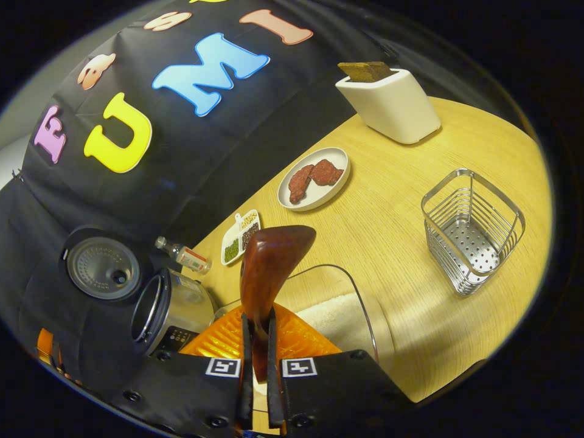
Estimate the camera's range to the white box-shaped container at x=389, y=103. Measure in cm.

24.1 cm.

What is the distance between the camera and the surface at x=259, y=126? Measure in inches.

24.1 in.

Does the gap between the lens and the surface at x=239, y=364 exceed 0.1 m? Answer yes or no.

No.

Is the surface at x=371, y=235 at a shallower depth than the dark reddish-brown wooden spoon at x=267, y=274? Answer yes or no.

No.

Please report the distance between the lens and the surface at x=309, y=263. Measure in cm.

34.4 cm.

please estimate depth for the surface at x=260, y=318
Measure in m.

0.102 m.

